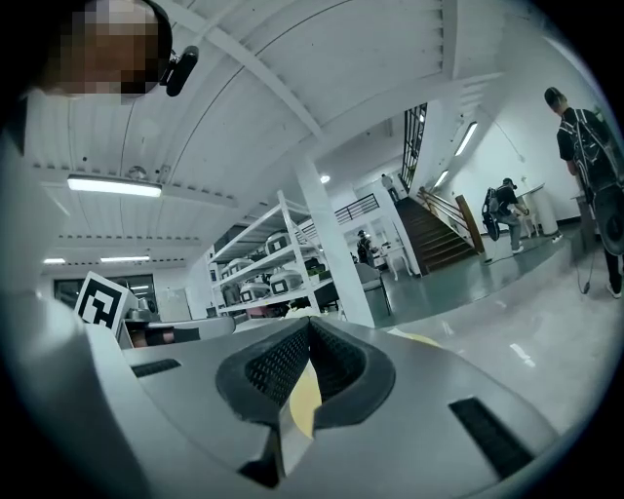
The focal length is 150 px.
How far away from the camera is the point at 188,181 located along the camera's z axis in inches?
65.09

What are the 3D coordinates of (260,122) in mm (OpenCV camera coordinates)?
(-587, -1404, 1323)

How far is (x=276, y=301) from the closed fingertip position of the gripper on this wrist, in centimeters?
144.7

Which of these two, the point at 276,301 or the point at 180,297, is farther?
the point at 180,297

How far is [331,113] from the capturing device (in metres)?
1.454

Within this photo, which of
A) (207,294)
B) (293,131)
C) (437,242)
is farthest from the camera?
(207,294)

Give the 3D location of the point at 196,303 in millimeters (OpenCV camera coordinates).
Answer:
(-3893, 1929, 3991)

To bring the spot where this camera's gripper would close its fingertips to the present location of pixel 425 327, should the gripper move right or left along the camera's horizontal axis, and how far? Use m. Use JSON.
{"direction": "right", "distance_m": 1.198}

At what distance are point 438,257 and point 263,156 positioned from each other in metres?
3.952

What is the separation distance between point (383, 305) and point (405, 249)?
1818 mm

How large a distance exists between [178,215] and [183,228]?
54.5cm

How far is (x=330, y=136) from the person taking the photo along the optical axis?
162.9 cm

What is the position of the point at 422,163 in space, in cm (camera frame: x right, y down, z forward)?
(295.1, -222.8, 309.2)

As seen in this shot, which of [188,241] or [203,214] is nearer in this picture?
[203,214]

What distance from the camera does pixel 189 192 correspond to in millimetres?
1770

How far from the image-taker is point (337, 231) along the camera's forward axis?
1651mm

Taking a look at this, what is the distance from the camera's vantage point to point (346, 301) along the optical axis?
58.93 inches

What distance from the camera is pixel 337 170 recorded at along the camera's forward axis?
603.9cm

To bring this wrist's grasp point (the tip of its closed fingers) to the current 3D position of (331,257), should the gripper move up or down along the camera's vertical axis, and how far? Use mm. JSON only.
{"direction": "down", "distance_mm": 75}

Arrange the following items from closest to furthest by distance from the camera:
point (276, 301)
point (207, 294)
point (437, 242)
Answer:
point (276, 301) < point (437, 242) < point (207, 294)

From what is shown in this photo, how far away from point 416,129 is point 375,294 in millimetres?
4338

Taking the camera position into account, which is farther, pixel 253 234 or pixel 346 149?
pixel 346 149

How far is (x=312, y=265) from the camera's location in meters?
2.855

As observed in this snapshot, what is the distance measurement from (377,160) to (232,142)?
6208mm

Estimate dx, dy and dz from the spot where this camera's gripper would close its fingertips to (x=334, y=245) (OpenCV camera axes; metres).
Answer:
(0.252, -0.064, 1.498)

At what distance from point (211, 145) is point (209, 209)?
143.8cm

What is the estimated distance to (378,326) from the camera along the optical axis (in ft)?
4.937
